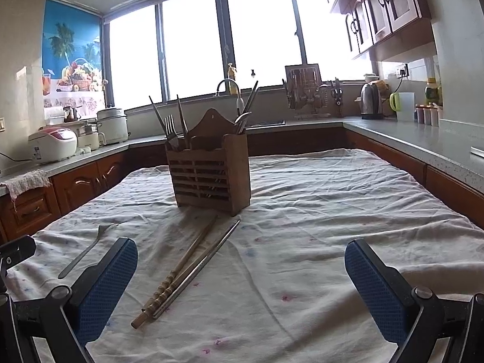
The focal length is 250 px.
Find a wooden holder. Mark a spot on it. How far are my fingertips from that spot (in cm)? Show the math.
Where the fingertips would meet: pixel (241, 235), depth ≈ 12.9 cm
Wooden holder: pixel (213, 178), depth ≈ 43.4 cm
Ahead = object depth − fingertip depth = 43.4 − 12.9 = 30.5 cm
Right of the fingertips ≈ -4.7 cm
Down from the fingertips ≈ -1.6 cm
Distance = √(ahead² + right² + down²) = √(30.5² + (-4.7)² + (-1.6)²) = 30.9 cm
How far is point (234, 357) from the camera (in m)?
0.150
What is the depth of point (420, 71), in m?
1.157
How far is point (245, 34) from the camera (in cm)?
205.5
